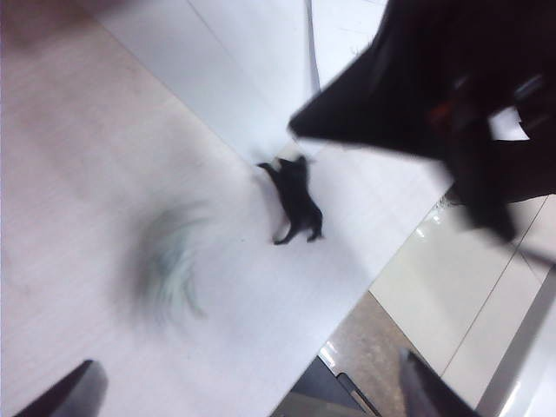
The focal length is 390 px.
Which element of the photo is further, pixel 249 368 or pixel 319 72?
pixel 319 72

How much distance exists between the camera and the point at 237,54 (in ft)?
0.851

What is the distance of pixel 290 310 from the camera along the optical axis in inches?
9.54

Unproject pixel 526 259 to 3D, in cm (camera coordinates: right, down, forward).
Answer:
(88.8, 18.4, 146.3)

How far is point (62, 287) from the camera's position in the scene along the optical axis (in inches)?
7.60

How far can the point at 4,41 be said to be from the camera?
0.201 metres

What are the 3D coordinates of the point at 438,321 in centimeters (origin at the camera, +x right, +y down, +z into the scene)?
(47.0, 34.6, 121.9)

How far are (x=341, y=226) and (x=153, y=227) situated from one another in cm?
12.3

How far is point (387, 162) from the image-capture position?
0.980 ft

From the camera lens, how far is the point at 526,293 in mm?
1428

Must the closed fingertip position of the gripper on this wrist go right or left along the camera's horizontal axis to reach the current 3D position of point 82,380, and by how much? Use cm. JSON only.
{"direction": "left", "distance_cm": 3.5}

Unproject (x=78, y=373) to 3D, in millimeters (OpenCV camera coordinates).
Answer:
(-46, 36, 87)

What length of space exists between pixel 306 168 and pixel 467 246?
123.9 centimetres

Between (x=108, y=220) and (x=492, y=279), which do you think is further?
(x=492, y=279)

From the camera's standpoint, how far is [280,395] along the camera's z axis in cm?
22.9

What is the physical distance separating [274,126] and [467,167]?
151mm

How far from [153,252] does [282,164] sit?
0.323 ft

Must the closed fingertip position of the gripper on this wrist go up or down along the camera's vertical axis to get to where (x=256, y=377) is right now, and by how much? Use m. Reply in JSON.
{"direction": "down", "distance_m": 0.058}

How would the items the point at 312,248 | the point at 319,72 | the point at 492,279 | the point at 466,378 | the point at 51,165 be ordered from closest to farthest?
the point at 51,165
the point at 312,248
the point at 319,72
the point at 466,378
the point at 492,279

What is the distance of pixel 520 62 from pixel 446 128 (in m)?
0.031

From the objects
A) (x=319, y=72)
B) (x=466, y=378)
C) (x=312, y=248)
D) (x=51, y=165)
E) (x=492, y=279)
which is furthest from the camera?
(x=492, y=279)

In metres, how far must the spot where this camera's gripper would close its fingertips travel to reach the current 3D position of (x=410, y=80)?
0.117

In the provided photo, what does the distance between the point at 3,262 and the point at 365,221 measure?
0.211m

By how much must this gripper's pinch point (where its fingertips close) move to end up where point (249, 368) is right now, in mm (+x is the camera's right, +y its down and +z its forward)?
(-11, 53, 130)

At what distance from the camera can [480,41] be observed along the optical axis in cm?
13.2

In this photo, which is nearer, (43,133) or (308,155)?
(43,133)

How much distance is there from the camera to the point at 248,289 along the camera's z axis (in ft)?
0.765
